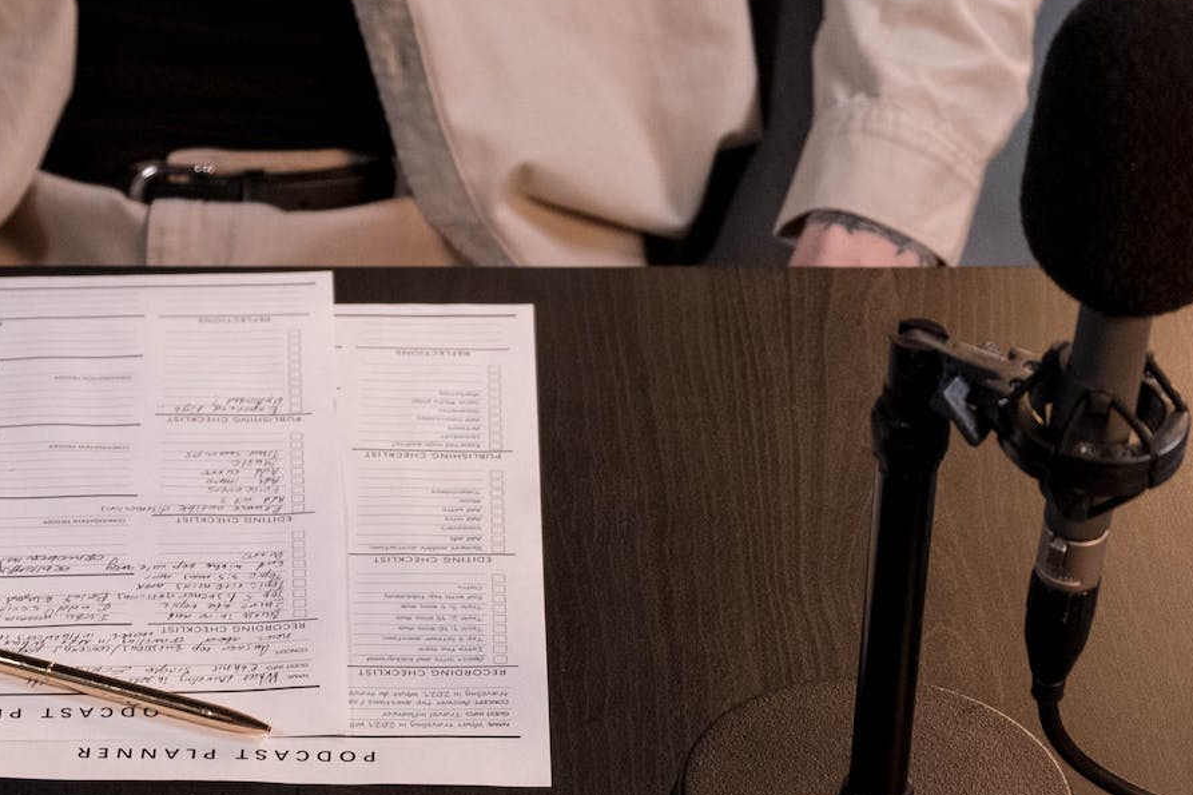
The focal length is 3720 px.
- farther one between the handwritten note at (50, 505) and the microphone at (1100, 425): the handwritten note
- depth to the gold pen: 1.23 metres
